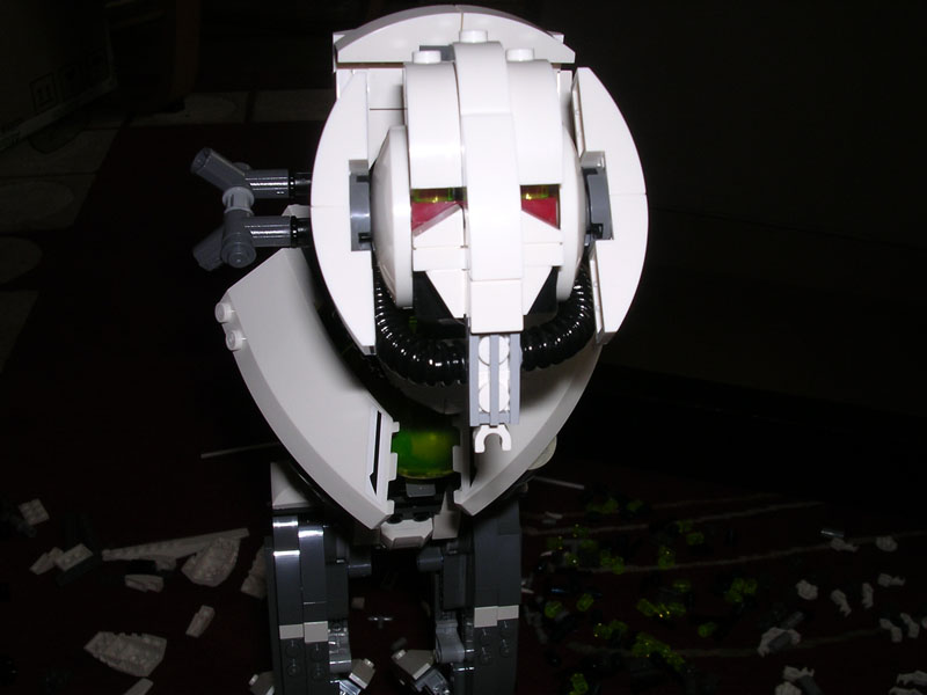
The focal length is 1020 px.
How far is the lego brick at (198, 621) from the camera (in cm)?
60.2
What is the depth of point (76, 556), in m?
0.645
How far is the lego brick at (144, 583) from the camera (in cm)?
63.0
